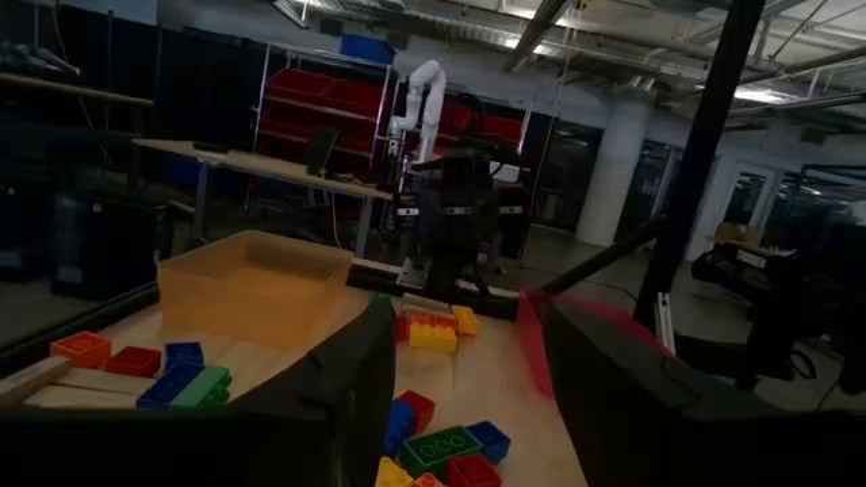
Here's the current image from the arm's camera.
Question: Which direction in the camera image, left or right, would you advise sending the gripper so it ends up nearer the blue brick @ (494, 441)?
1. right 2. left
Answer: 1.

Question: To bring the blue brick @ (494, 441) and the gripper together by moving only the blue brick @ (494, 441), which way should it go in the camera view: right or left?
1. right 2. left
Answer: 2.

